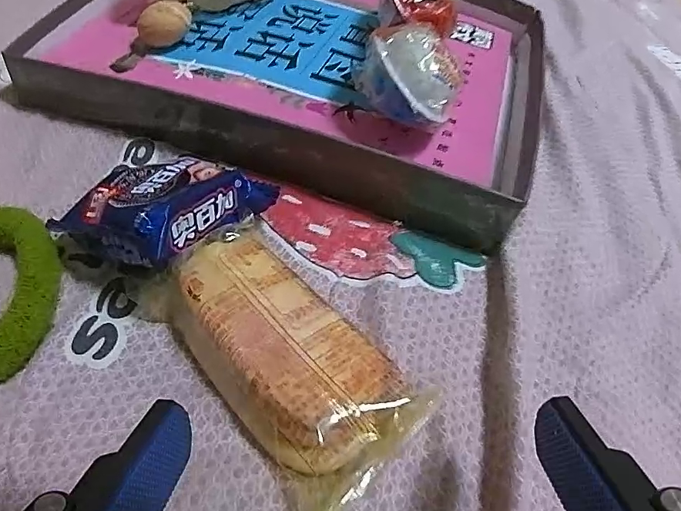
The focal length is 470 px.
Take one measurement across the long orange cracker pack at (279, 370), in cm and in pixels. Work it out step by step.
Actual span ≈ 4.5 cm
Opposite edges: (231, 409), (345, 319)
Span in pixels = √((345 - 231)² + (409 - 319)²) = 145 px
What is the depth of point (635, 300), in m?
0.201
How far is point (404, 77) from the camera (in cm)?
20.1
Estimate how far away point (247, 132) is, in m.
0.199
